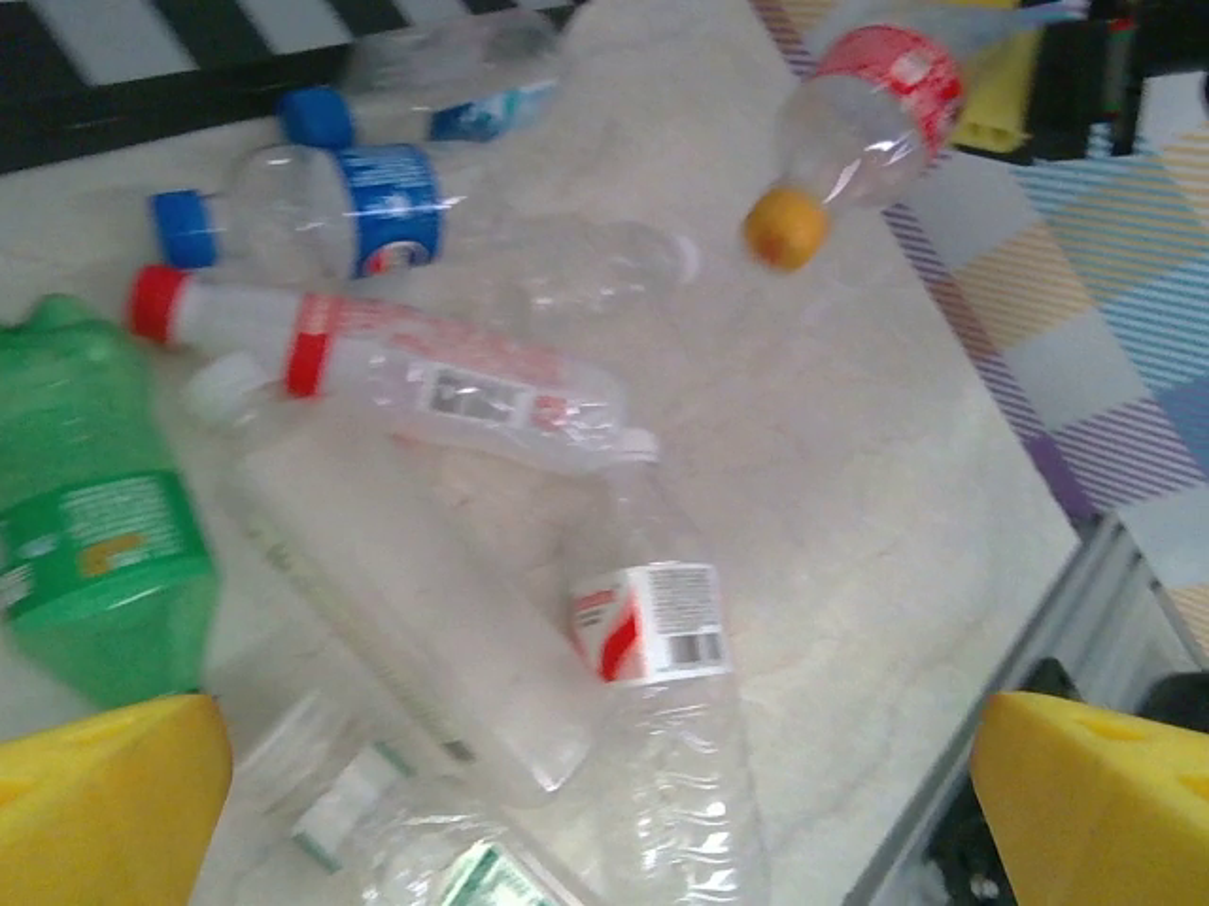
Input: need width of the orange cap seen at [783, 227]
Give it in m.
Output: 0.029 m
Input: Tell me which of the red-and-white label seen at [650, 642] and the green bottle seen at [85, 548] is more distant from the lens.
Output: the red-and-white label
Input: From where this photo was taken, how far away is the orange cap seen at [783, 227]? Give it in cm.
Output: 27.4 cm
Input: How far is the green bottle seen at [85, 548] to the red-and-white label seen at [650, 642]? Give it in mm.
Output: 203 mm
